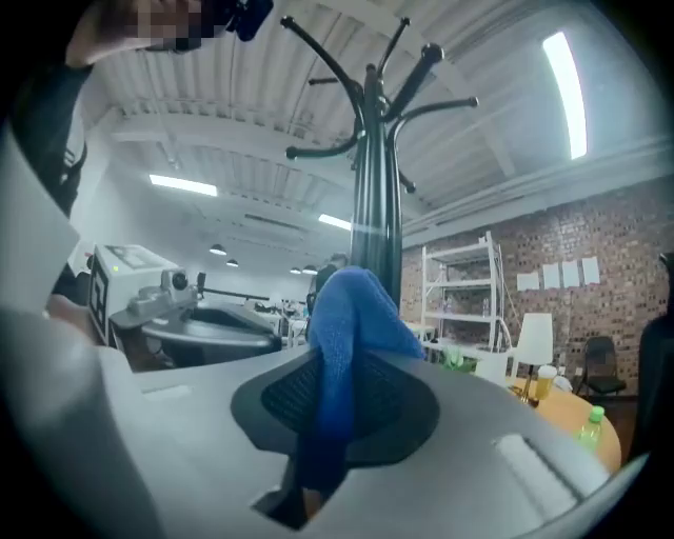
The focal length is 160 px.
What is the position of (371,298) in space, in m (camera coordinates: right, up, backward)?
(0.019, -0.019, -0.098)

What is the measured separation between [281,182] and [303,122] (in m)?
1.291

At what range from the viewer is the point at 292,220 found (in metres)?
3.577

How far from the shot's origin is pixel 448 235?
8.331 feet

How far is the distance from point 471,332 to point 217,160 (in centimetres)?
486.1

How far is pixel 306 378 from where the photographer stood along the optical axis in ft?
0.256

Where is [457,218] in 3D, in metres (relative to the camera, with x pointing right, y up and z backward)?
(2.061, 0.869, -2.389)

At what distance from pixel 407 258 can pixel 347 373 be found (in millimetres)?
3565

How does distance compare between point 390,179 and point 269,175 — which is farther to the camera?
point 269,175

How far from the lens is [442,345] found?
1.800 metres

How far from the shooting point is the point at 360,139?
0.562 ft

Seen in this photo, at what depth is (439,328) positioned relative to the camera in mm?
2369

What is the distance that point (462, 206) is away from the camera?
6.528 feet

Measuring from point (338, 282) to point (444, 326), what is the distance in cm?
300.0

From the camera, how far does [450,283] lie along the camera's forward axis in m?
1.840

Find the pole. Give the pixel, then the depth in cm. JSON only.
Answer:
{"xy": [376, 200], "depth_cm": 14.8}

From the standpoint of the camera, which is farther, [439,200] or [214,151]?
[439,200]

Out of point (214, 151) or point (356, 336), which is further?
point (214, 151)
